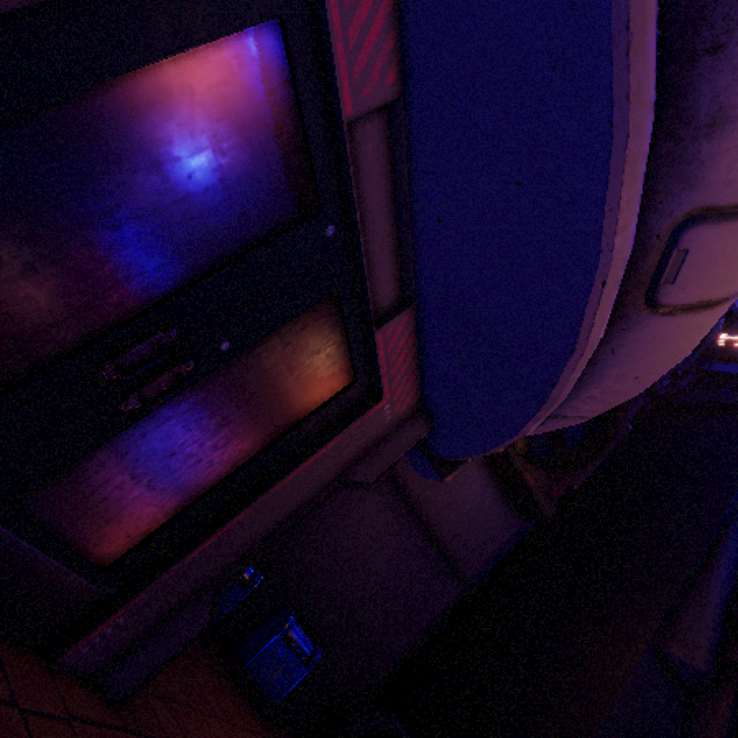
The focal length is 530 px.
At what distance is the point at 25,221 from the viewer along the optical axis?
1862 mm

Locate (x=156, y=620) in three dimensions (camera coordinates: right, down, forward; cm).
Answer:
(-139, 165, 353)

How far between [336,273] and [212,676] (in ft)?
19.5

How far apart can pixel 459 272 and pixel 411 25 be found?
123 centimetres

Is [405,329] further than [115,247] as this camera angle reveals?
Yes

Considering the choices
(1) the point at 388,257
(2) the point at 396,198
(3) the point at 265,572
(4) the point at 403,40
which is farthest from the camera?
(3) the point at 265,572

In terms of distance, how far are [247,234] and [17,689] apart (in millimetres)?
2451

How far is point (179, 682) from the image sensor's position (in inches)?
203

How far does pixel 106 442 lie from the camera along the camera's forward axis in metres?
2.61

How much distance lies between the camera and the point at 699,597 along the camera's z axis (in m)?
10.0

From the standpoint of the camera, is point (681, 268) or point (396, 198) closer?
point (681, 268)

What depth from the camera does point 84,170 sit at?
190cm

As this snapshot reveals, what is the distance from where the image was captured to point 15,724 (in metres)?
2.41

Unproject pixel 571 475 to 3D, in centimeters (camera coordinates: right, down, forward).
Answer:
(425, 223, 1092)

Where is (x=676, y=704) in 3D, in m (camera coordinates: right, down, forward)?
(5.79, 6.29, 9.77)

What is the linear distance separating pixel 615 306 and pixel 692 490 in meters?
11.8

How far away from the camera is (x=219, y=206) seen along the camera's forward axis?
2.32 metres

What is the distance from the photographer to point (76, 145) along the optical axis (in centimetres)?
184

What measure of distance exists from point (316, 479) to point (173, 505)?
1075 millimetres

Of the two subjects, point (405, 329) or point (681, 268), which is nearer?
point (681, 268)

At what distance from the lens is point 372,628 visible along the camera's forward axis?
32.7 ft

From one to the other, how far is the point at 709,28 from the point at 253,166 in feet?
6.02

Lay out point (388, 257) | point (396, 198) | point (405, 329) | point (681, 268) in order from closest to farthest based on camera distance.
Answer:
point (681, 268)
point (396, 198)
point (388, 257)
point (405, 329)
